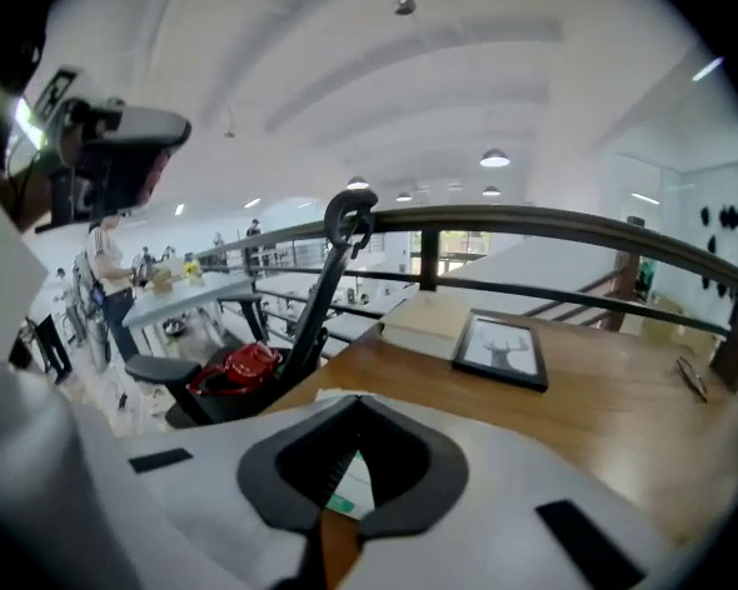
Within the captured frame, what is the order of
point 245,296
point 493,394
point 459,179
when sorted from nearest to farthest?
point 493,394 < point 245,296 < point 459,179

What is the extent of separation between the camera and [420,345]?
32.4 centimetres

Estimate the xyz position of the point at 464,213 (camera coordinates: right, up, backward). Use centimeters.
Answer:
(27.1, 23.1, -47.7)

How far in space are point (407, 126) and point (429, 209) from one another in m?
4.590

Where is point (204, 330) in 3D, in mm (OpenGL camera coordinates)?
(-2105, -455, -1921)

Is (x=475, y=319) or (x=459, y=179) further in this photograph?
(x=459, y=179)

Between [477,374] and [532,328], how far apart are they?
22.0cm

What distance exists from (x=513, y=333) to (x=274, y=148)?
206.94 inches

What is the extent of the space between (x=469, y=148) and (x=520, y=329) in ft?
18.958

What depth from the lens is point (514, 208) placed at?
15.95 inches

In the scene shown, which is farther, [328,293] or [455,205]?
[455,205]

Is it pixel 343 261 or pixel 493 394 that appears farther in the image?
pixel 343 261

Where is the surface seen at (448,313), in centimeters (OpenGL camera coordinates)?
(16.9, -3.8, -38.4)

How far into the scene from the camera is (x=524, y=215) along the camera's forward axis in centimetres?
39.2

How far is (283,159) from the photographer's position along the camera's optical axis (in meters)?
3.701

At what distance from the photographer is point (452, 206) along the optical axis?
0.496 m

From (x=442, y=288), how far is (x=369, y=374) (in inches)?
17.08

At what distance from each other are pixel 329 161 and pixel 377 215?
543.0 centimetres

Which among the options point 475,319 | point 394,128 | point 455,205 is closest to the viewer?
point 475,319

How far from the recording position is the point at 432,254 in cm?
57.6

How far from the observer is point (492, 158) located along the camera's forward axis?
244.4cm

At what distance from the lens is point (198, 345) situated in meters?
1.621

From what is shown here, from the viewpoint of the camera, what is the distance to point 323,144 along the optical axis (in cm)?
394.6
